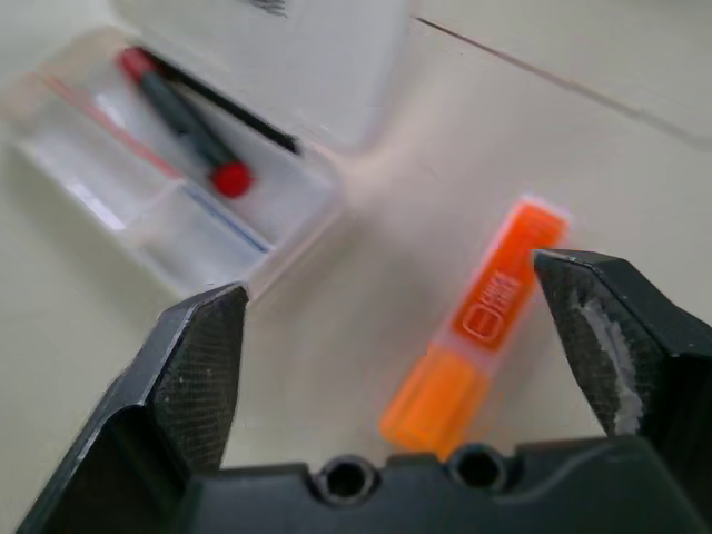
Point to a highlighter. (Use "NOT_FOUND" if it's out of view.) (483, 328)
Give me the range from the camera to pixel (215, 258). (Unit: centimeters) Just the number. 18.7
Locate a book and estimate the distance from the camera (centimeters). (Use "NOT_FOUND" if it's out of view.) NOT_FOUND
